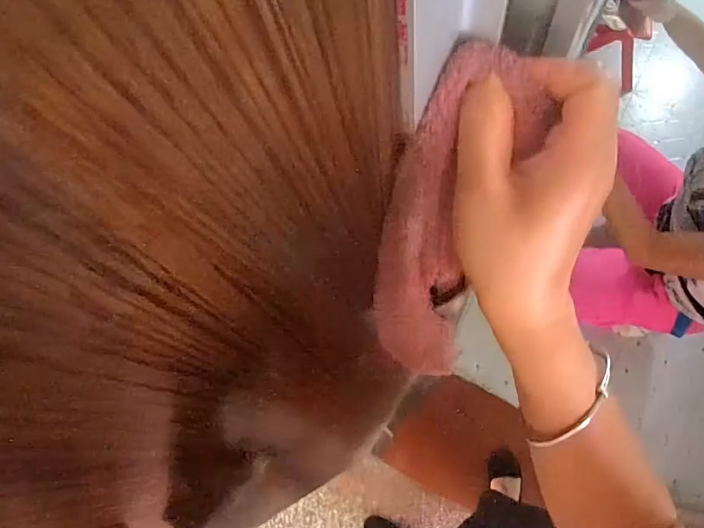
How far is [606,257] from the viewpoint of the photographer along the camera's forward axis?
45.09 inches

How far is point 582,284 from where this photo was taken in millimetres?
1218

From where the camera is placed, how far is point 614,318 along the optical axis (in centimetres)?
123.5

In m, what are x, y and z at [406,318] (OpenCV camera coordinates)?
(0.029, 0.030, 0.288)

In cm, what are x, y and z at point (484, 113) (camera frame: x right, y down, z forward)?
(5.1, -6.2, 20.3)

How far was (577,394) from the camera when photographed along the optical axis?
0.249 meters

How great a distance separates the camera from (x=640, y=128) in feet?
5.290

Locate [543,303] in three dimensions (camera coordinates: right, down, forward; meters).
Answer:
(0.087, 0.016, 0.230)

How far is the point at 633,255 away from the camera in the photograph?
1.099 meters

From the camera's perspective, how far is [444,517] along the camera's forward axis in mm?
1331

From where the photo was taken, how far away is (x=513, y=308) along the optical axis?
230 millimetres

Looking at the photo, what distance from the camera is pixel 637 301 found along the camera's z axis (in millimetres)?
1160
